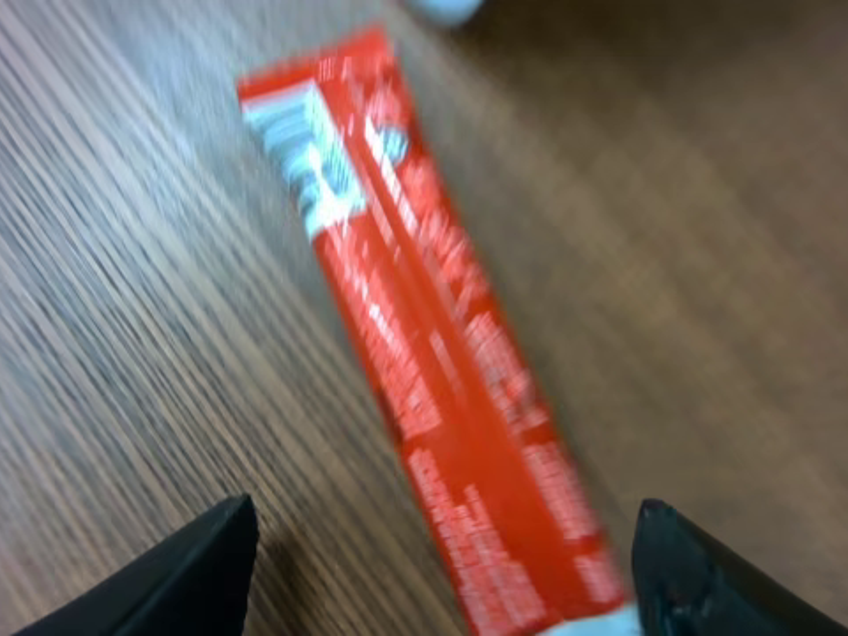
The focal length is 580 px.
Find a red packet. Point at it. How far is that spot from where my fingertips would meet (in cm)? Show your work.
Where the fingertips would meet: at (443, 526), depth ~ 9.5 cm
Red packet: at (327, 105), depth ~ 11.9 cm
Ahead = object depth - fingertip depth = 11.9 - 9.5 = 2.4 cm
Right of the fingertips ~ -2.4 cm
Down from the fingertips ~ -7.9 cm
Distance = sqrt(ahead**2 + right**2 + down**2) = sqrt(2.4**2 + (-2.4)**2 + (-7.9)**2) = 8.6 cm
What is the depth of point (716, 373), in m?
0.126
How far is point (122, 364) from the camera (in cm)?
11.1
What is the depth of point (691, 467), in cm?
12.0
